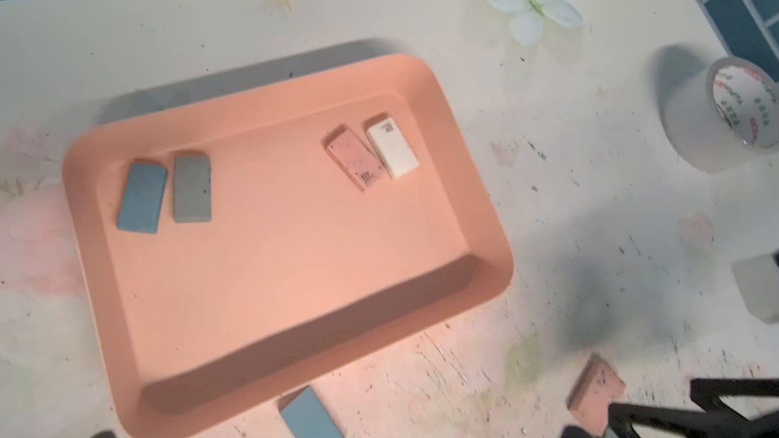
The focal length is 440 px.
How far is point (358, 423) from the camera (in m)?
0.300
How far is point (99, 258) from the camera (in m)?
0.291
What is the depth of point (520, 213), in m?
0.372
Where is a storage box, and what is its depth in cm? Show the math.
Pixel: (491, 267)
Opposite edges: (88, 297), (488, 194)
Size in the image = sqrt((488 - 88)**2 + (297 - 194)**2) = 413 px
True size ~ 28.1 cm
Distance from the camera = focal length * true size / size in the image = 440 * 28.1 / 413 = 29.9 cm
